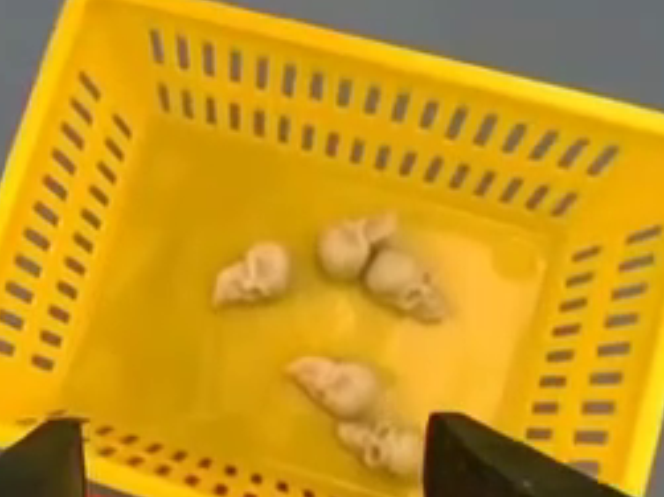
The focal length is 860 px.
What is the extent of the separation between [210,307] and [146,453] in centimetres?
5.1

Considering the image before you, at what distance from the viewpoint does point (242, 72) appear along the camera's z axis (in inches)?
8.78

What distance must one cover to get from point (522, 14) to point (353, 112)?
3.07 inches

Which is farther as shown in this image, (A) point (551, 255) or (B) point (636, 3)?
(B) point (636, 3)

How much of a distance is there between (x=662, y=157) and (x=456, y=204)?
58 millimetres

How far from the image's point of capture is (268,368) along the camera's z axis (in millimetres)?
241

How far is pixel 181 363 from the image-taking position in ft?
0.79

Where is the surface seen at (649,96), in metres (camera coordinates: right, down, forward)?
(0.088, -0.043, 0.272)

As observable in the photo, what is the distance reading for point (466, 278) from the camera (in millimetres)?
252

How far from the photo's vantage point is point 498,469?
0.296 ft

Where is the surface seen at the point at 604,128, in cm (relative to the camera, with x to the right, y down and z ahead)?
(5.9, -2.6, 20.9)

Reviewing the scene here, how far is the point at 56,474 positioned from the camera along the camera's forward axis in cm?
8.3

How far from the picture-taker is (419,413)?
9.50 inches

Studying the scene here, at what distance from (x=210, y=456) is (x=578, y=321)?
0.10m

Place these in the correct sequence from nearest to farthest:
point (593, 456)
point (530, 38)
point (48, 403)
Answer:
1. point (593, 456)
2. point (48, 403)
3. point (530, 38)

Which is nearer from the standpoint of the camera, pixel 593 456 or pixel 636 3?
pixel 593 456

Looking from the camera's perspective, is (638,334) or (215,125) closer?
(638,334)

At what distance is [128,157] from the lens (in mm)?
247

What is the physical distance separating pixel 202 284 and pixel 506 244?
0.09m

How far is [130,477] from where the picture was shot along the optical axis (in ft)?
0.59

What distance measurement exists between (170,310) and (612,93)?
0.14 meters

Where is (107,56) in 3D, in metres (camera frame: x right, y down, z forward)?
(-0.058, -0.049, 0.219)

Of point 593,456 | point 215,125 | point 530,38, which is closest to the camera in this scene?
point 593,456
